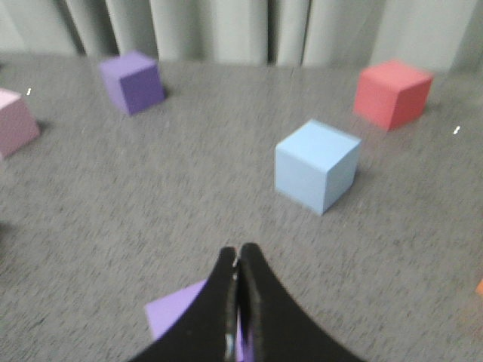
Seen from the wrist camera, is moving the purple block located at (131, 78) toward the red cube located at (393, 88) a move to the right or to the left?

Right.

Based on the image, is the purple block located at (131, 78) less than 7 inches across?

Yes.

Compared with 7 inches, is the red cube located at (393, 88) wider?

No.

